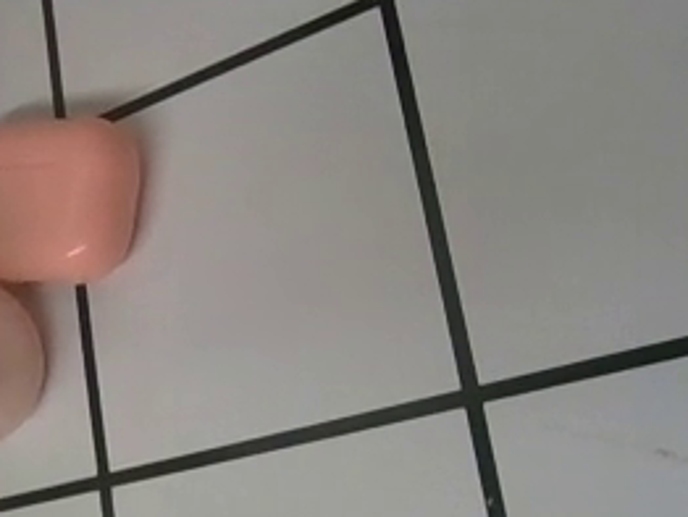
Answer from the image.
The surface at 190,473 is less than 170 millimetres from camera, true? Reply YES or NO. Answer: NO
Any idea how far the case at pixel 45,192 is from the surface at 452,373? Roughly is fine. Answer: 115 millimetres
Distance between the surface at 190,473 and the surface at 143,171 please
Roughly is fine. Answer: 83 millimetres
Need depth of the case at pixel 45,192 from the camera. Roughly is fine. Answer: 266 millimetres
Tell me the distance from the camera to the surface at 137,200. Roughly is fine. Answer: 279 millimetres
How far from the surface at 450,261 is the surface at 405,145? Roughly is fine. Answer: 31 millimetres
